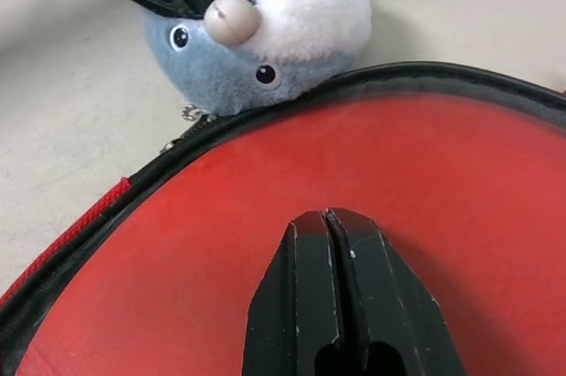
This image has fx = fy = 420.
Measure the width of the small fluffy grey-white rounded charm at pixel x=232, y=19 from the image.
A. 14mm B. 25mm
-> A. 14mm
